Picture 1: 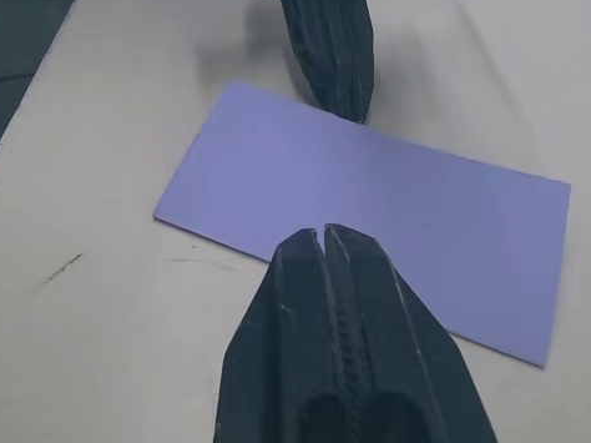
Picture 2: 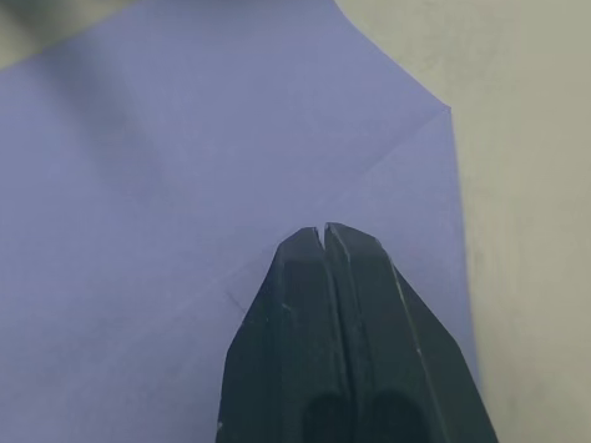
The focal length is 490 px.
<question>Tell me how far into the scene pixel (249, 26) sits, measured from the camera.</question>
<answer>Approximately 12.5cm.</answer>
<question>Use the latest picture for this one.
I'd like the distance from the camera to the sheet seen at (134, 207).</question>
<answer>The depth is 9.9cm.</answer>
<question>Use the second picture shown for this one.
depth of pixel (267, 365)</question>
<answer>I'd estimate 6.3cm.</answer>
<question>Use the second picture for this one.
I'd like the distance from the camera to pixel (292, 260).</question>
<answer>Roughly 7.6cm.</answer>
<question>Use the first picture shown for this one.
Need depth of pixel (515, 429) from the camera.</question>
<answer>The depth is 15.2cm.</answer>
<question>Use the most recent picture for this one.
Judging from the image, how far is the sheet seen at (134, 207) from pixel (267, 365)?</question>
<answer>Looks like 5.1cm.</answer>
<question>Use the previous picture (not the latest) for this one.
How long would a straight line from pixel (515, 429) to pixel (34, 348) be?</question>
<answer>It's about 15.1cm.</answer>
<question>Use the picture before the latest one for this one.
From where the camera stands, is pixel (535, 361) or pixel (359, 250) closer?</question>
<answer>Pixel (359, 250) is closer to the camera.</answer>
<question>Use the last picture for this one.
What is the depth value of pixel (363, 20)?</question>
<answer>Roughly 13.5cm from the viewpoint.</answer>
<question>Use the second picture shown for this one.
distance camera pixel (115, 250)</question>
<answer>9.5cm.</answer>
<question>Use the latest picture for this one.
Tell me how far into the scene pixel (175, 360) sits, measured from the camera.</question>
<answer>It's 8.9cm away.</answer>
